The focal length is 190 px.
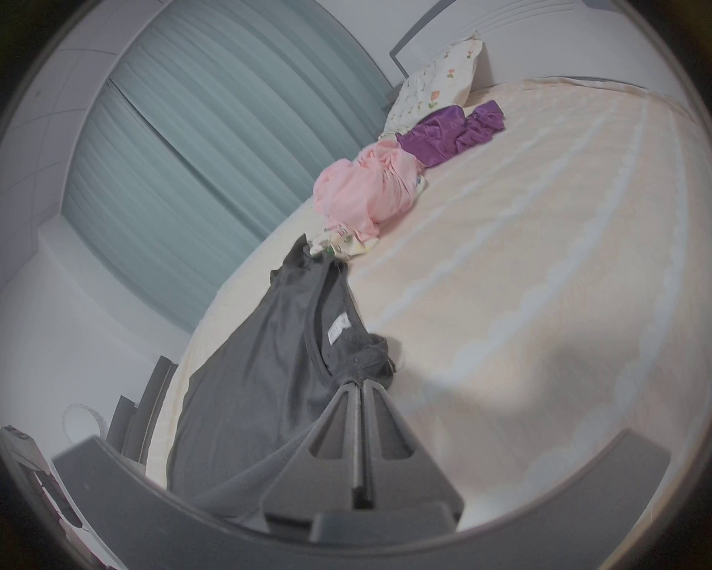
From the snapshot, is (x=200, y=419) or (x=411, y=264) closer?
(x=411, y=264)

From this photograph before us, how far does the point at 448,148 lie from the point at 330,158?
1292mm

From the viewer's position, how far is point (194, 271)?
157.2 centimetres

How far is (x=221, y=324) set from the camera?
57.7cm

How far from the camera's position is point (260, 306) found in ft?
1.23

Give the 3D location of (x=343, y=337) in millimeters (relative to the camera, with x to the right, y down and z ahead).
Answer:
(-12, 49, 180)

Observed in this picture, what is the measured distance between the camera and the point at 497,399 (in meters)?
0.08

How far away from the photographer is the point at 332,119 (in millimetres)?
1135

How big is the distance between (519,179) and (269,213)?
163.6cm

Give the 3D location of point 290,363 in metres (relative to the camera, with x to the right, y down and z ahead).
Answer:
(-0.075, 0.090, 0.208)

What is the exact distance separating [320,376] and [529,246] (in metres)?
0.21

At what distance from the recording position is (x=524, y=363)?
81 millimetres

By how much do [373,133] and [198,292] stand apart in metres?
2.28

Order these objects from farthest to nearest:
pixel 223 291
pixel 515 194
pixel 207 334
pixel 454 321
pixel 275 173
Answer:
1. pixel 275 173
2. pixel 223 291
3. pixel 207 334
4. pixel 515 194
5. pixel 454 321

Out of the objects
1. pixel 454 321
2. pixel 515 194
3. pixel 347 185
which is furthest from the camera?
pixel 347 185

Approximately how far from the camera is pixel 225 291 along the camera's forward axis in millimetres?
1053

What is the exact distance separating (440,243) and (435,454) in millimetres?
178

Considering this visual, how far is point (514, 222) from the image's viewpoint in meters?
0.14

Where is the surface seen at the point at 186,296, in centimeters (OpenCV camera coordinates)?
(-186.4, 12.1, 169.6)

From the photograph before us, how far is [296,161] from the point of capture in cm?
126.4

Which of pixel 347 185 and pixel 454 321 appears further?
pixel 347 185

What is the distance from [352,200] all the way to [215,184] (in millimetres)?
1631

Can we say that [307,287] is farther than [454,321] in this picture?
Yes
